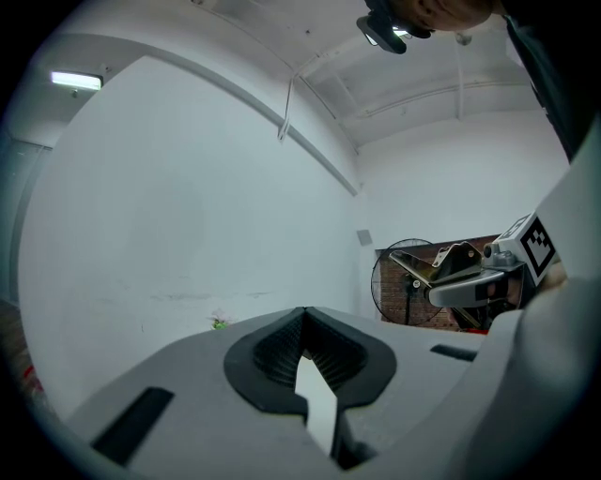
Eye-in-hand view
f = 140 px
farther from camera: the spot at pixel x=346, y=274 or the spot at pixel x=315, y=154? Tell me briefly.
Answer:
the spot at pixel x=346, y=274
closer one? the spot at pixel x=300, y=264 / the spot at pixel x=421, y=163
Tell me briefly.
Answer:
Looks like the spot at pixel x=300, y=264.
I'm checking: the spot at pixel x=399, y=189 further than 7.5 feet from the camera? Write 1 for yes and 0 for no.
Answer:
0
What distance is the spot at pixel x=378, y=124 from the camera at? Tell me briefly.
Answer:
I'd estimate 5 feet.
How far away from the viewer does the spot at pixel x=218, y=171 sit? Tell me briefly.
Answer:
I'd estimate 2 feet.
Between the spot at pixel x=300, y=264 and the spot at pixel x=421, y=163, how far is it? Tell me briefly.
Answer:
Straight line: 6 feet.
